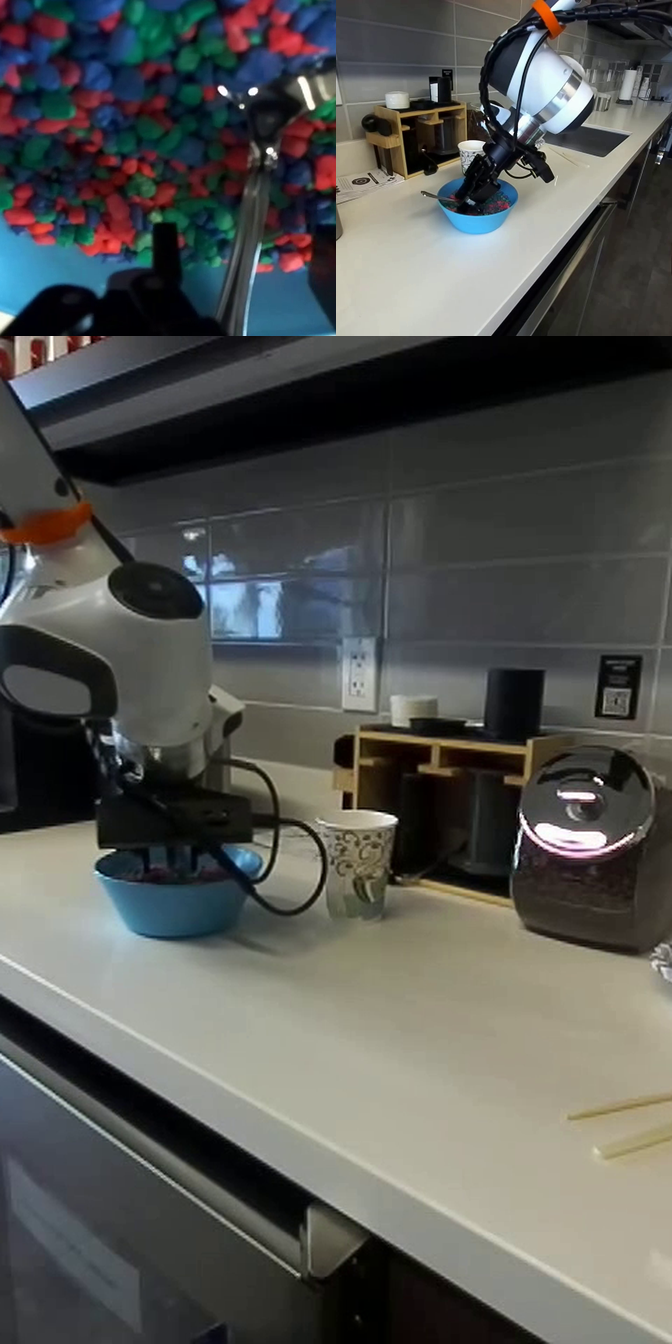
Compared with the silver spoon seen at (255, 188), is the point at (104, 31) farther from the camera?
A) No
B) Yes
A)
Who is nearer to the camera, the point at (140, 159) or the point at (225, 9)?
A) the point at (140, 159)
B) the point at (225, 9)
B)
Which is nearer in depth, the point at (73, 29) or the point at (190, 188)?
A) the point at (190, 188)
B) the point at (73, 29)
B)
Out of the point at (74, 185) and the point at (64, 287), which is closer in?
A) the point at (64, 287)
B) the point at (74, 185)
A)
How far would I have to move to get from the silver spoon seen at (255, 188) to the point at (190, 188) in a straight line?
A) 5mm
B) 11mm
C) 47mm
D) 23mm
D)
